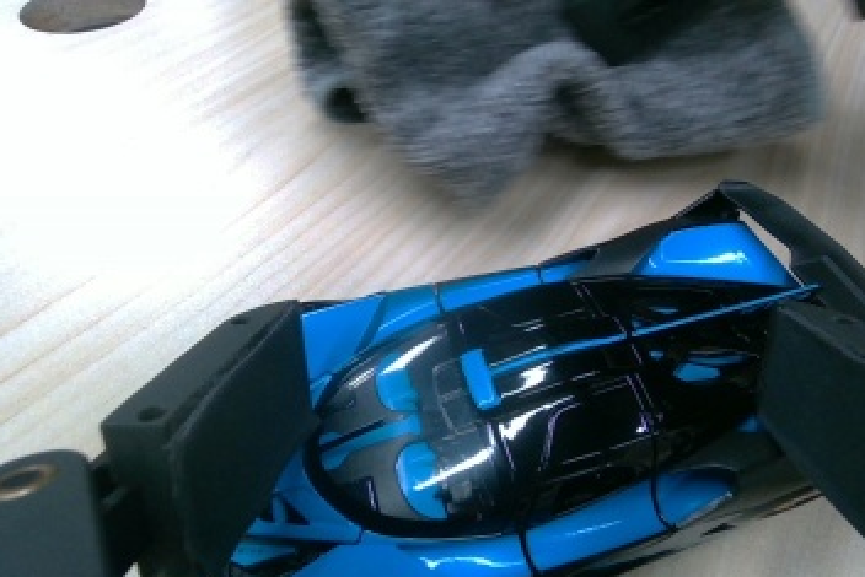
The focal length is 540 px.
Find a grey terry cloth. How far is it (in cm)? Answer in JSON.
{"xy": [475, 79], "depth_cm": 15.6}
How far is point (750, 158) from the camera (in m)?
0.19
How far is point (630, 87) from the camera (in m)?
0.16
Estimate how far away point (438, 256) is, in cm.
15.6
